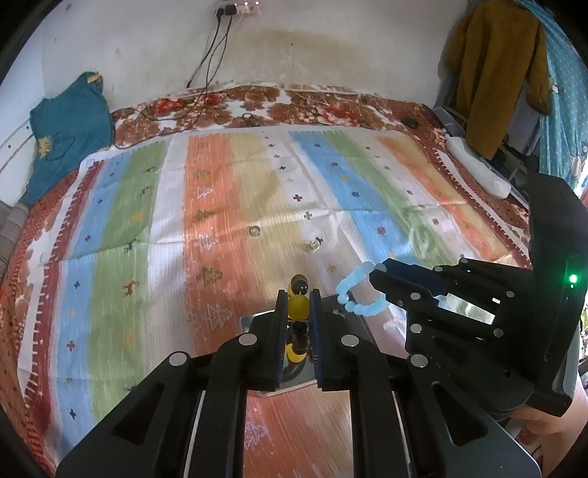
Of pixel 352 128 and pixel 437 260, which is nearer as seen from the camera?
pixel 437 260

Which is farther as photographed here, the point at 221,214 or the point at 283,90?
the point at 283,90

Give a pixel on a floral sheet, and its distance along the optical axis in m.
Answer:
(294,103), 0.752 m

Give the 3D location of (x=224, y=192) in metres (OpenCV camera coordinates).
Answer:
(-0.147, -0.099, 0.428)

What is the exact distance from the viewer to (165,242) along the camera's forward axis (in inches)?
13.03

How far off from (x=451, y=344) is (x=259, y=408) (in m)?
0.223

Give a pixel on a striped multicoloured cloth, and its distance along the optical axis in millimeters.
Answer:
(221, 206), 405 millimeters

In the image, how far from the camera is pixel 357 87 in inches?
34.34

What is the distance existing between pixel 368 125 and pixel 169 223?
0.791 m

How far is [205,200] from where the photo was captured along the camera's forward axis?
0.409 metres

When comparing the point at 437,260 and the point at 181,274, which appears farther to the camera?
the point at 437,260

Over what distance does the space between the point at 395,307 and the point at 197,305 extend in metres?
0.283

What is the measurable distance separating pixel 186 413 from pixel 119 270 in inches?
13.61

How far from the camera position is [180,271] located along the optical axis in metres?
0.307

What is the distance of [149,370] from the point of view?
0.203 m

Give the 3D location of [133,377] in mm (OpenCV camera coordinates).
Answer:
(-208, 170, 189)

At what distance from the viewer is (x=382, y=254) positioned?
0.387m

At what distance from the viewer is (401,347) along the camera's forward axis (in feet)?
0.857

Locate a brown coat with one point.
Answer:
(493,74)

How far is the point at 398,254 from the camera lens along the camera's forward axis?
0.396 m

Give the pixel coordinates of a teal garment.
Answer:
(70, 125)
